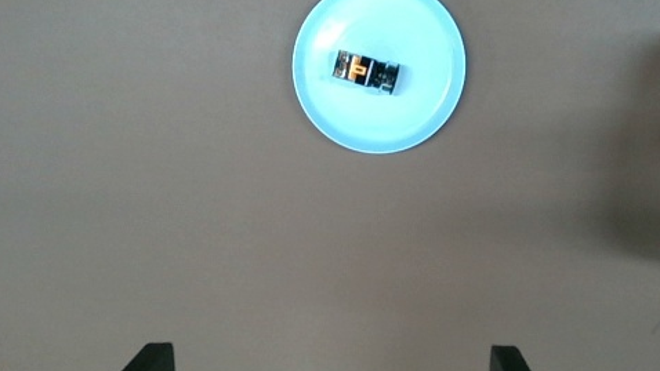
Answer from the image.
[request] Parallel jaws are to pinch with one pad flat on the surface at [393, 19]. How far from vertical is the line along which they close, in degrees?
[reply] 4
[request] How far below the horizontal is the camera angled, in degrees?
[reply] 76
